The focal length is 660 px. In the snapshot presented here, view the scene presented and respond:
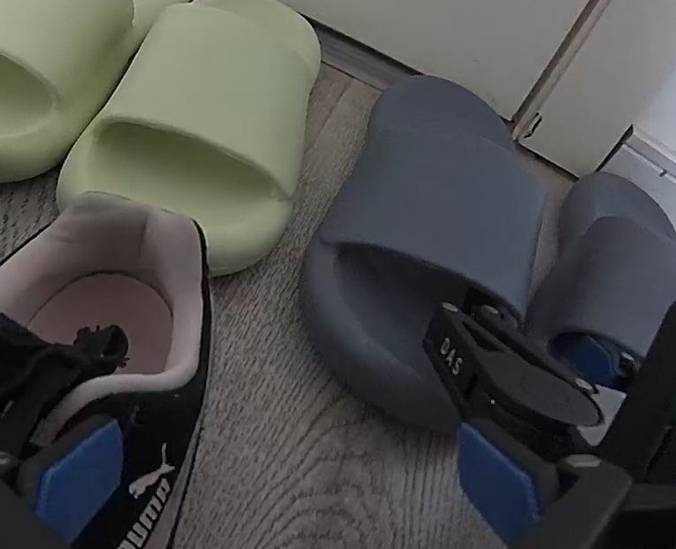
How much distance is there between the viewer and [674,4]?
0.382 meters

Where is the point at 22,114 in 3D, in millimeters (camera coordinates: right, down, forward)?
(-149, -76, 278)

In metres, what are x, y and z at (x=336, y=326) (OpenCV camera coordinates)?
(0.000, 0.021, 0.263)

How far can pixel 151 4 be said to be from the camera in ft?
1.230

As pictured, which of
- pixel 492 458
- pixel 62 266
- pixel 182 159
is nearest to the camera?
pixel 492 458

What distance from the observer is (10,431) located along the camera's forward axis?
0.409 ft

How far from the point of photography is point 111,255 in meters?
0.207

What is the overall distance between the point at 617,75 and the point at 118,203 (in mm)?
377

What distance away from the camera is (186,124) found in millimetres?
266

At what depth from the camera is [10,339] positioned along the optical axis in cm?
14.0

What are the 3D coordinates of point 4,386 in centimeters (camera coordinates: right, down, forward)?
(-7.5, 2.6, 13.2)

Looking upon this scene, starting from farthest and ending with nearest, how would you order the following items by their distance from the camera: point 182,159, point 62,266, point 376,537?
1. point 182,159
2. point 376,537
3. point 62,266

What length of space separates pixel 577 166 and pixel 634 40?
0.114m

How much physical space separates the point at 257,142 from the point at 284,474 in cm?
14.1

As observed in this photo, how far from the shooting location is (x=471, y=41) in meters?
0.444

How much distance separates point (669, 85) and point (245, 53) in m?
0.323

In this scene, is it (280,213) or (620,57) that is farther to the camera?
(620,57)

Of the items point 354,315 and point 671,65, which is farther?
point 671,65

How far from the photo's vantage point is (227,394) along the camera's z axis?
0.822 ft

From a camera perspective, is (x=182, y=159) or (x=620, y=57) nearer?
(x=182, y=159)

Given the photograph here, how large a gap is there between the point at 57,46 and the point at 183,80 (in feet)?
0.211

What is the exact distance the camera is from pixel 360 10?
446 millimetres

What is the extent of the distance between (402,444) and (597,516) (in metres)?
0.192
